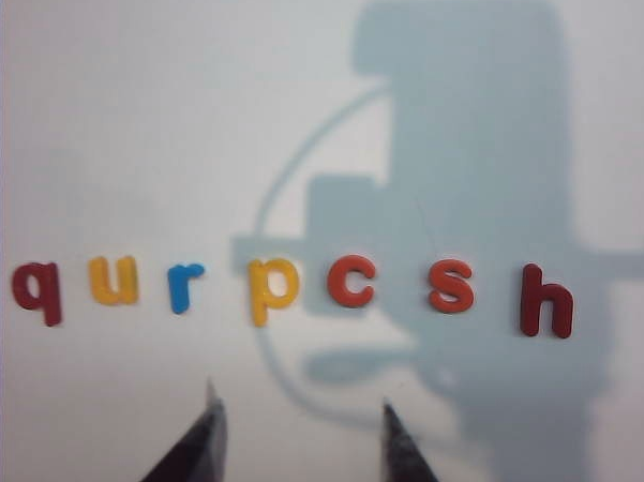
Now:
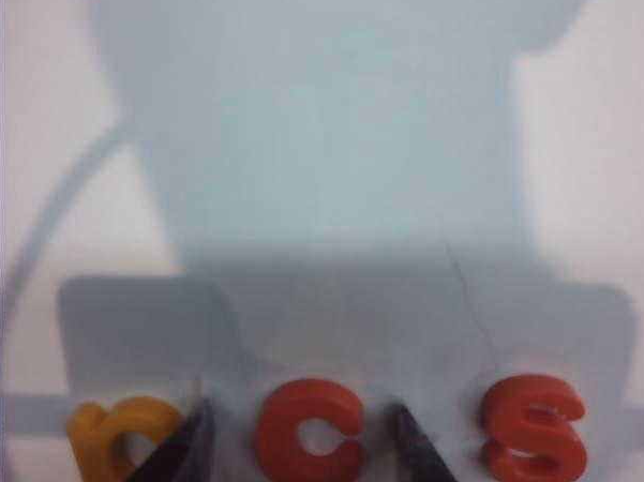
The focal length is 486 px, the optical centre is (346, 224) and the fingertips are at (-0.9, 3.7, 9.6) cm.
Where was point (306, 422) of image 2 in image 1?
[350, 274]
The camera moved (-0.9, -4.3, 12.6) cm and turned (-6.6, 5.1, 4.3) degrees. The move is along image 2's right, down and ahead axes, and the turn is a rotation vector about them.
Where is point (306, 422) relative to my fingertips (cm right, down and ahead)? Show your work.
In image 1: (350, 274)
Lens distortion: small
Without the rotation = (350, 274) rotated by (6.6, -5.1, -4.3) degrees = (308, 219)
Disparity in y = 219 − 422 = -203 px
Pixels from centre = 219 − 224 = -5 px
Depth = (focal length × move down − pixels from centre × move ahead) / disparity = (486 × (-4.3) − (-5) × 12.6) / (-203) = (-2089.8 − (-63)) / (-203) = -2026.8 / (-203) = 10.0 cm
Right of the camera = (x − centre x) × depth / focal length = (306 − 346) × 10.0 / 486 = -0.8 cm
Down from the camera = (y − centre y) × depth / focal length = (422 − 224) × 10.0 / 486 = 4.1 cm
From the fingertips = (right, down, depth) − fingertips = (-0.8, 4.1, 10.0) − (-0.9, 3.7, 9.6) = (0.1, 0.4, 0.4) cm
Between the fingers? yes
